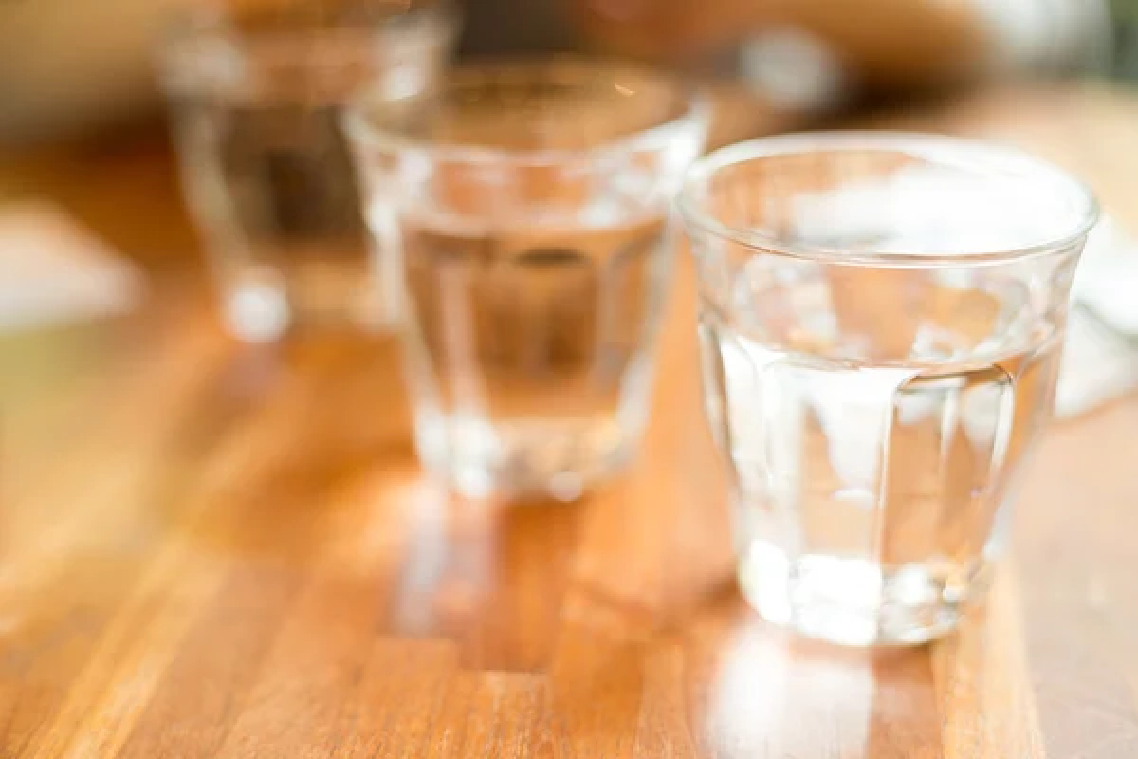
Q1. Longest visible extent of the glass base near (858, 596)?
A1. 1.9in

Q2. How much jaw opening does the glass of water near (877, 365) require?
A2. 2.7in

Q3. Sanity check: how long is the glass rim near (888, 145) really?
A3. 3.4in

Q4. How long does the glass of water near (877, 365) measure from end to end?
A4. 3.9in

